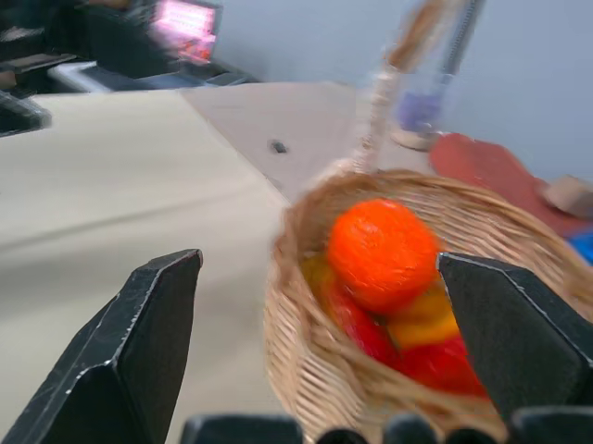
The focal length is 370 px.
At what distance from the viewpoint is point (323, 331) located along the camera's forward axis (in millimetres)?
172

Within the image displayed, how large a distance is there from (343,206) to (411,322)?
9.9cm

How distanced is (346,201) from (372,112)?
0.234ft

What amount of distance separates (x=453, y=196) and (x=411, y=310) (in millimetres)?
101

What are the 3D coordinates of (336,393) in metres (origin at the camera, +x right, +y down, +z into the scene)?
(0.021, 0.083, 0.175)

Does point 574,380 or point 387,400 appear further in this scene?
point 387,400

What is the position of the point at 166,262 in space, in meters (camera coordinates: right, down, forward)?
(-0.029, 0.009, 0.084)

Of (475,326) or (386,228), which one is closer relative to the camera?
(475,326)

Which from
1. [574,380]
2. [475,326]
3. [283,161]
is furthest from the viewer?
[283,161]

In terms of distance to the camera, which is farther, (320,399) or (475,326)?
(320,399)

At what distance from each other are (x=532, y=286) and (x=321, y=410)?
15.3cm

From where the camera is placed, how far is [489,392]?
0.260 feet

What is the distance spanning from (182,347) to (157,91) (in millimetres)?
665

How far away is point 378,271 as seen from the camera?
20.9 centimetres

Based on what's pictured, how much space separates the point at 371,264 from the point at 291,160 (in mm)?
332

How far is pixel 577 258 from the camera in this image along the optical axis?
8.77 inches

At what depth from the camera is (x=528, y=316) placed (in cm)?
6.9

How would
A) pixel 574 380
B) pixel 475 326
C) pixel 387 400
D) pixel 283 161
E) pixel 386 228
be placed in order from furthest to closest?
pixel 283 161, pixel 386 228, pixel 387 400, pixel 475 326, pixel 574 380

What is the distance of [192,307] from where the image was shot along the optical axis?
9.3cm

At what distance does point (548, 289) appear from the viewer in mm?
72

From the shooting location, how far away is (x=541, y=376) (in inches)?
2.57

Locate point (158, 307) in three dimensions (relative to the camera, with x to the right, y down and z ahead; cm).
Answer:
(-2.6, 1.7, 7.1)

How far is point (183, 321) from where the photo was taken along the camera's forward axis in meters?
0.085
